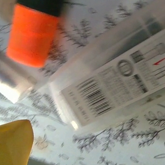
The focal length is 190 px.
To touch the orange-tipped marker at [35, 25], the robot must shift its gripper 4.0 centimeters left, 4.5 centimeters up and 3.2 centimeters forward.
